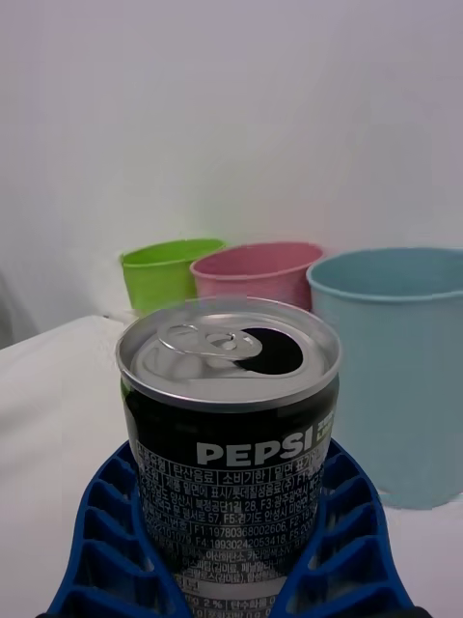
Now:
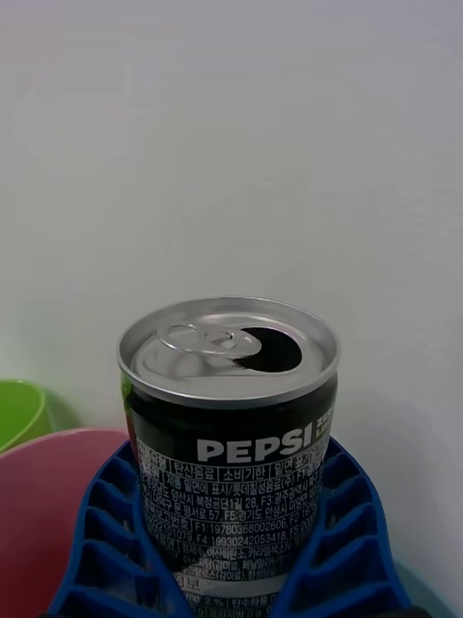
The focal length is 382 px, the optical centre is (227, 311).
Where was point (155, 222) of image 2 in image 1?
[312, 109]
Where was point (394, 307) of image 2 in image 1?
[442, 131]
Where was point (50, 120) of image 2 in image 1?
[249, 60]
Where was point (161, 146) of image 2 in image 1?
[321, 65]
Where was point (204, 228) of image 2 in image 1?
[342, 107]
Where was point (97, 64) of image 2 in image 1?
[286, 25]
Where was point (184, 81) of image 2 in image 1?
[338, 29]
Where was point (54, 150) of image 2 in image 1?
[249, 77]
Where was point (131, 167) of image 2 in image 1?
[301, 80]
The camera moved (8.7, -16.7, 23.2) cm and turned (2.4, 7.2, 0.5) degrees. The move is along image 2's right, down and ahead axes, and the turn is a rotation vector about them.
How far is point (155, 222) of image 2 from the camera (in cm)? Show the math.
Match in image 1: (312, 109)
Lens distortion: small
Without the rotation = (312, 109) rotated by (-2.4, -7.2, -0.5) degrees = (260, 132)
Shift in x = 260 - 155 = 105 px
Pixels from centre = 260 - 227 = 33 px
Depth = (focal length · move right - pixels from centre · move ahead) / shift = (382 · 8.7 - 33 · 23.2) / 105 = (3323.4 - 765.6) / 105 = 2557.8 / 105 = 24.4 cm
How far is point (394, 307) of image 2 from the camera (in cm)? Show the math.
Match in image 1: (442, 131)
Lens distortion: small
Without the rotation = (442, 131) rotated by (-2.4, -7.2, -0.5) degrees = (378, 158)
Shift in y = 158 - 307 = -149 px
Pixels from centre = 158 - 311 = -153 px
Depth = (focal length · move down - pixels from centre · move ahead) / shift = (382 · (-16.7) - (-153) · 23.2) / (-149) = (-6379.4 - (-3549.6)) / (-149) = -2829.8 / (-149) = 19.0 cm
